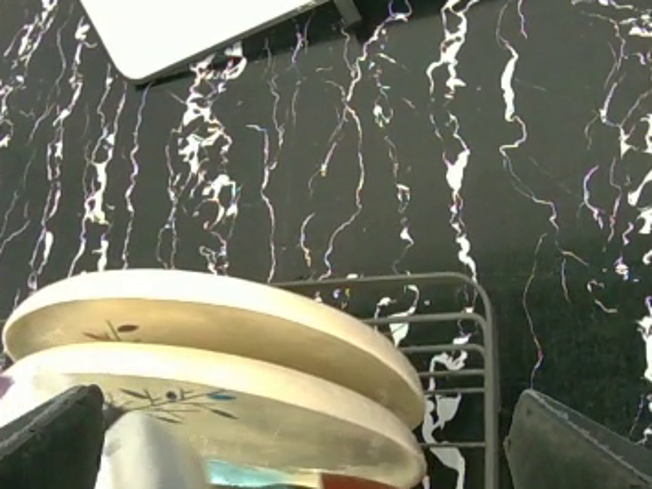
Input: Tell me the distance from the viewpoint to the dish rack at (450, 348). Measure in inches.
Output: It's roughly 17.0 inches from the lens.
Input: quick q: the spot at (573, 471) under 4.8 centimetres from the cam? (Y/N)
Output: N
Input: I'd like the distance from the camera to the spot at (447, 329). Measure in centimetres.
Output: Around 43.8 centimetres.
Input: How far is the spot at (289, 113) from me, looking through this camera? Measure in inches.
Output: Looks like 22.4 inches.
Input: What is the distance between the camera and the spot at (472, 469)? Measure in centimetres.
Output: It's 39.6 centimetres away.
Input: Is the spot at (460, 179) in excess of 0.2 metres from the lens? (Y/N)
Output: Y
